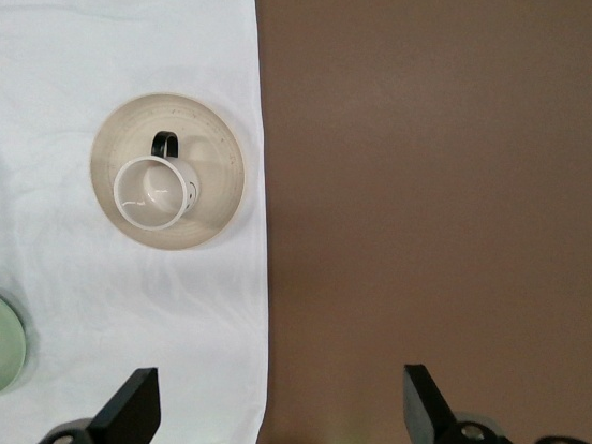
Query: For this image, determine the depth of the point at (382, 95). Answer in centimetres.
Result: 58.9 centimetres
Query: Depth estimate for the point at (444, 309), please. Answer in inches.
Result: 25.3 inches
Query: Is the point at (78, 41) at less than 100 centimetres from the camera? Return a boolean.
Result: true
